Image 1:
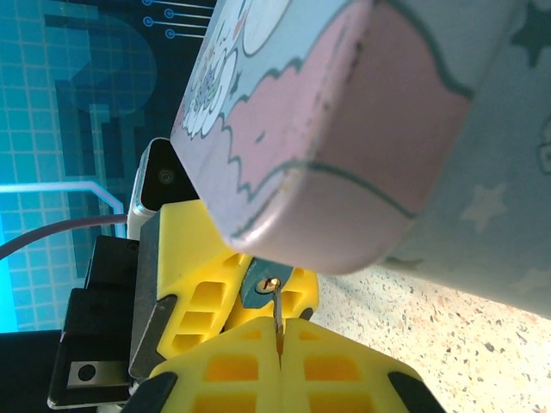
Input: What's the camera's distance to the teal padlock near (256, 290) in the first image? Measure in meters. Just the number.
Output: 0.107
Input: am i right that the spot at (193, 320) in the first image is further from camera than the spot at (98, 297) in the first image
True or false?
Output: false
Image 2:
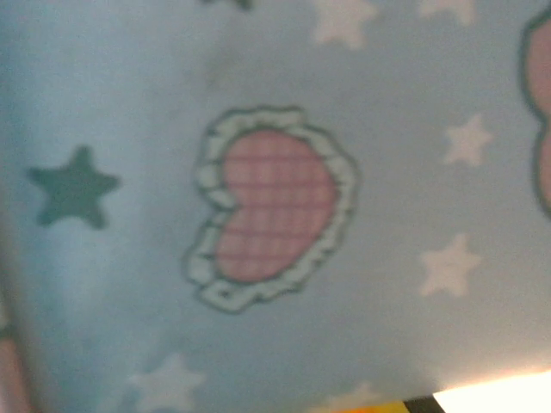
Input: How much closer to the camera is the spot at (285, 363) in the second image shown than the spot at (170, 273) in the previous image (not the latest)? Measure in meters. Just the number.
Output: 0.047
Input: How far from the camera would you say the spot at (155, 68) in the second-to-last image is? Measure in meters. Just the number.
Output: 0.653
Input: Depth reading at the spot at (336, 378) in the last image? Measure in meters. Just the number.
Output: 0.055
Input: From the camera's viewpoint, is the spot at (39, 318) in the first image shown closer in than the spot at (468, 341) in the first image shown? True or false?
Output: false
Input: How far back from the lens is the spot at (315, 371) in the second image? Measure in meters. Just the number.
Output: 0.054
